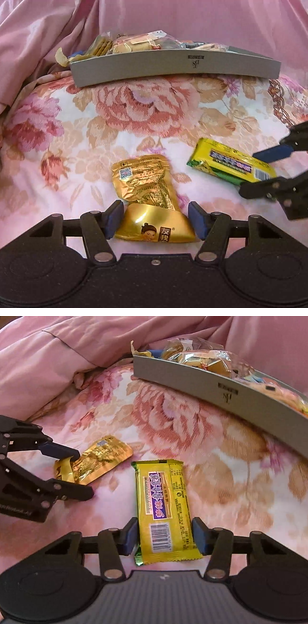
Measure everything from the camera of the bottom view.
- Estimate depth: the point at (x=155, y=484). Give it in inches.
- ~5.8 in
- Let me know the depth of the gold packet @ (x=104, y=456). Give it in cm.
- ~20.4 cm
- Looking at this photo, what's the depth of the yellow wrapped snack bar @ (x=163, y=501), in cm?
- ~13.9 cm
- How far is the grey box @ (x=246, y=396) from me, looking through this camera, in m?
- ~0.141 m
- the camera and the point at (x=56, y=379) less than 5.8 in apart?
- No
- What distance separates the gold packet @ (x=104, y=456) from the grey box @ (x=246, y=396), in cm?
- ~16.8 cm
